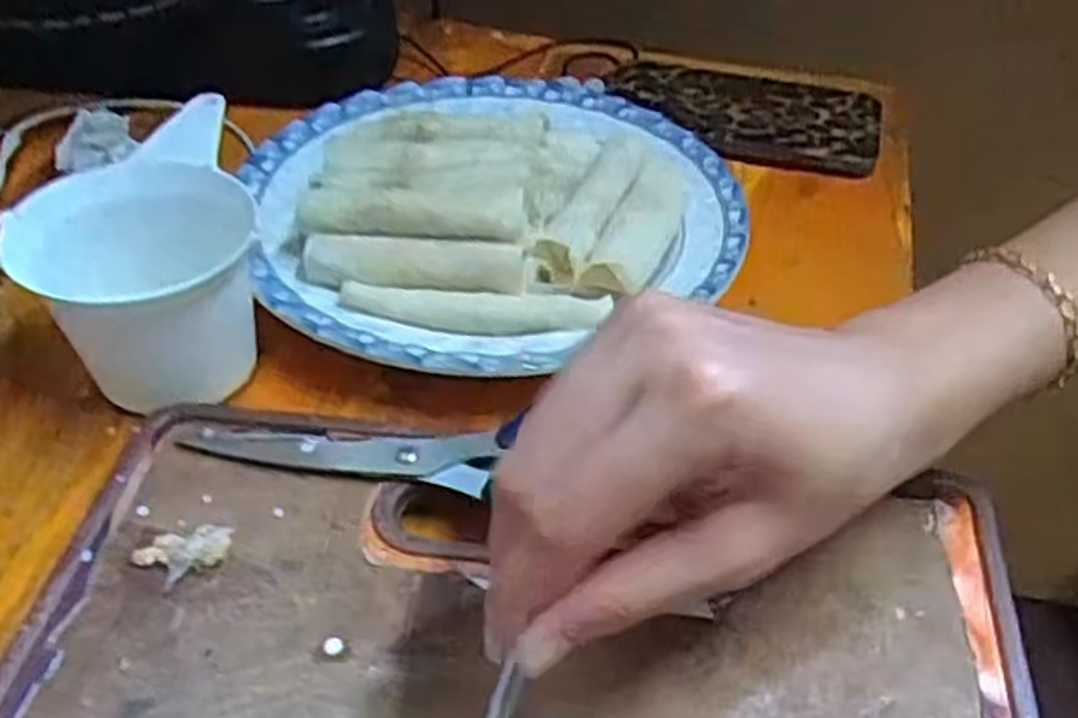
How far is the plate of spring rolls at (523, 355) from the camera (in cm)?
42.4
